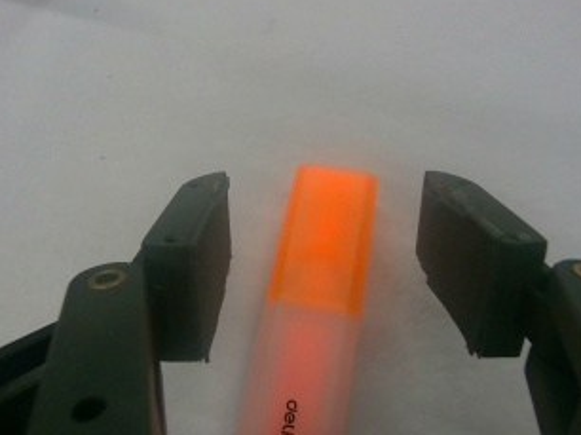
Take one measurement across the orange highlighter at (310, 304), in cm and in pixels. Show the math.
True span ~ 2.3 cm
Edge pixels: (266, 298), (359, 311)
Span in pixels = sqrt((359 - 266)**2 + (311 - 298)**2) = 94 px
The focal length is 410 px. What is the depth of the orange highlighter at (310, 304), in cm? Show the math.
Distance from the camera = focal length * true span / span in pixels = 410 * 2.3 / 94 = 10.0 cm
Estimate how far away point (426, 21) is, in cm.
16.4
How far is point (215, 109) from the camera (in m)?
0.15
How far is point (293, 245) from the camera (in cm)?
10.8
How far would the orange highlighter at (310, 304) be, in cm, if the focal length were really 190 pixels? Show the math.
Distance from the camera = focal length * true span / span in pixels = 190 * 2.3 / 94 = 4.6 cm
